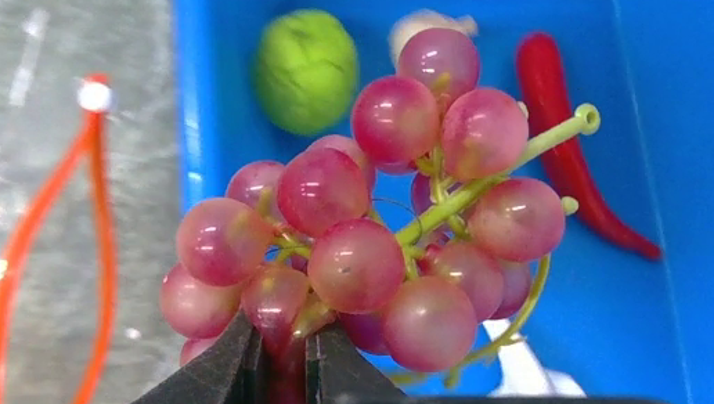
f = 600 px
What distance is the point at (392, 129) from the camera at (m)? 0.133 metres
Find the depth of the point at (558, 368). I need it in m. 0.369 metres
Am I right that the point at (312, 356) is closer to the camera than the point at (57, 21), or not? Return a boolean. true
Length of the straight line joining the point at (392, 129) and the point at (240, 129) (m)? 0.191 metres
Which one is closer up, the point at (649, 357) or the point at (240, 129)? the point at (240, 129)
how far between the point at (57, 21) and the point at (649, 357)
I need it in m. 0.449 metres
Please report the distance between the lens and the point at (176, 197). I need it in m. 0.387 metres
